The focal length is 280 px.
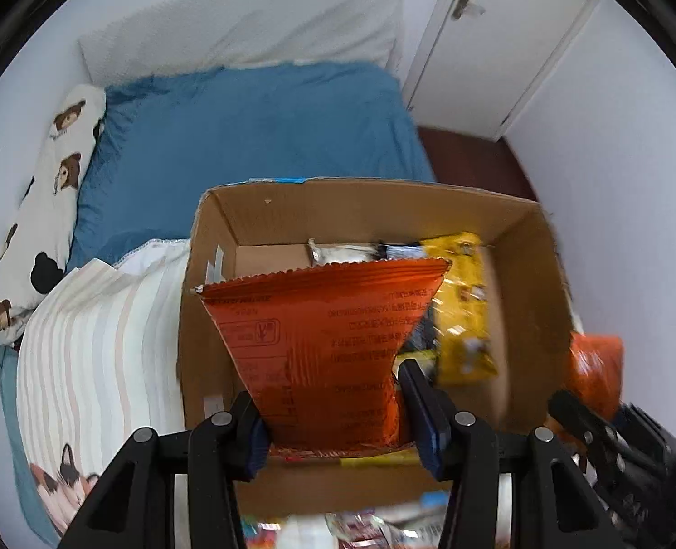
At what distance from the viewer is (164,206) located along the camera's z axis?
695 mm

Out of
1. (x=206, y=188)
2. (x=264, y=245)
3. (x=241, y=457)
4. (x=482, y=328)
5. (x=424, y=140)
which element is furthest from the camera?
(x=424, y=140)

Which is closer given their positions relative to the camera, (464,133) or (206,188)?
(206,188)

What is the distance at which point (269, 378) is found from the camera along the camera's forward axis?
76 millimetres

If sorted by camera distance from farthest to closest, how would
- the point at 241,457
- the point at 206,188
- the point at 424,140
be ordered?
the point at 424,140
the point at 206,188
the point at 241,457

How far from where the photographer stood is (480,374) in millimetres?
248

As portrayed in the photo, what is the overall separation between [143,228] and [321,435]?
82.7 centimetres

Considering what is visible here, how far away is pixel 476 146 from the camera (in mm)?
1711

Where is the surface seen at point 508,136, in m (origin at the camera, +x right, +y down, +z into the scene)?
(1.332, -1.114, 1.698)

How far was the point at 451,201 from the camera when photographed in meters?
0.247

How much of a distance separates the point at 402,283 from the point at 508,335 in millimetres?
303

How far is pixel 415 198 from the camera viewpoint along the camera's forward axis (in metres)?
0.244

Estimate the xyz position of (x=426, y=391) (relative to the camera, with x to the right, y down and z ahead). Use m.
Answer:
(0.031, 0.040, 0.087)

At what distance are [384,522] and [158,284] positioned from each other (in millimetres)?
382

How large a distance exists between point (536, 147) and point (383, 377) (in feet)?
7.148

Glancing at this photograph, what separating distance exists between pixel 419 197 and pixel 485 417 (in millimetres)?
257

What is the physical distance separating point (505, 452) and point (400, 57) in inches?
64.87

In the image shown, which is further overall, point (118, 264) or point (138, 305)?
point (118, 264)

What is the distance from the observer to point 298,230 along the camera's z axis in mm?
283

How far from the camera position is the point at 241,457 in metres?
0.062

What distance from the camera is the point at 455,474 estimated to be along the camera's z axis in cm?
5.9

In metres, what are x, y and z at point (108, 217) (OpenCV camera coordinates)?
(-0.726, -0.196, 0.650)
